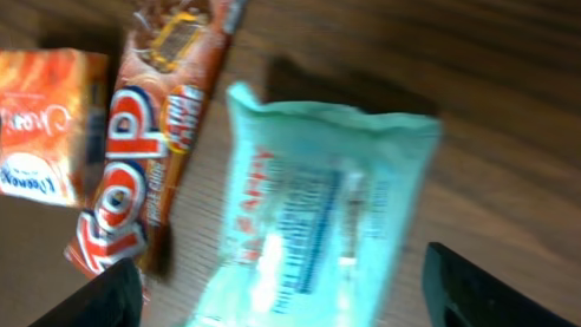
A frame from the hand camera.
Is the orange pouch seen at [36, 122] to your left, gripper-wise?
yes
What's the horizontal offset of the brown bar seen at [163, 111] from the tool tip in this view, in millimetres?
Looks like 47mm to the left.
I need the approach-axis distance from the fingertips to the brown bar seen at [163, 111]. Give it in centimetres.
Roughly 8.7cm ahead of the tips.
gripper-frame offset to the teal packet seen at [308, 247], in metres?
It's 0.014m to the right, 0.020m down and 0.039m forward in the gripper's frame.
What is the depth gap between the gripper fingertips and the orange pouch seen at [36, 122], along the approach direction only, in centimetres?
8.9cm forward.
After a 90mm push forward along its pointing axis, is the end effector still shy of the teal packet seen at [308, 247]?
no
